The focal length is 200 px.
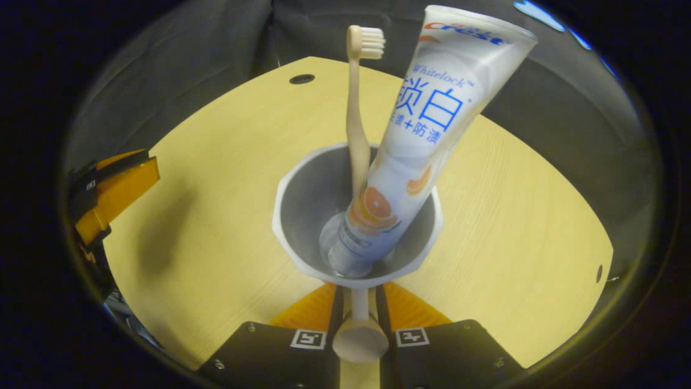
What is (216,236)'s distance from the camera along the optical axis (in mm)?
211

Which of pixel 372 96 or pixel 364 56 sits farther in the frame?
pixel 372 96

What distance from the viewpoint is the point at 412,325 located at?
3.01 inches

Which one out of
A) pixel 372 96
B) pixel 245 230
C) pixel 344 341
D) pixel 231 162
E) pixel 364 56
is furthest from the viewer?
pixel 372 96

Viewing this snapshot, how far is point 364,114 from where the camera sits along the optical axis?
1.004ft

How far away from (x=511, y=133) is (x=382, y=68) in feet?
1.208

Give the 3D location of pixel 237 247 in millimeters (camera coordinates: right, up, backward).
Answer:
(-130, -71, -205)

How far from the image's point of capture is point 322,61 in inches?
17.74

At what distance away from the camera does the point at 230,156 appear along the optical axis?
0.276m

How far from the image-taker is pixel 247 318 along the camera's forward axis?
0.161 metres

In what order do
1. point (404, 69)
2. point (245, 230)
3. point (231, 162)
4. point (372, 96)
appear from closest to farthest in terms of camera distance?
1. point (245, 230)
2. point (231, 162)
3. point (372, 96)
4. point (404, 69)

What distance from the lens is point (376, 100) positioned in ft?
1.076

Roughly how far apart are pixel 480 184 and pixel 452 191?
2.07 inches

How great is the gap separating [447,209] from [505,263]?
0.385 ft

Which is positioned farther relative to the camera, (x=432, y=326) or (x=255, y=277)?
(x=255, y=277)

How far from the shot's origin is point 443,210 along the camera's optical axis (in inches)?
8.54

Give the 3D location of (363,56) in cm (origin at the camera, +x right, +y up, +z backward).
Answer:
(1.1, 11.0, -10.7)

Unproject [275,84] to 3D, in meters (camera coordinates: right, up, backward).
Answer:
(-0.173, 0.299, -0.387)

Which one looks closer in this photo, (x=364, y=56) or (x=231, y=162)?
(x=364, y=56)

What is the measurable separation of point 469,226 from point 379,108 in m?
0.262

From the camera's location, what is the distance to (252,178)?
0.823 feet

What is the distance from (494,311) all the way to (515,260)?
8.1cm

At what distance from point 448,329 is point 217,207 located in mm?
285
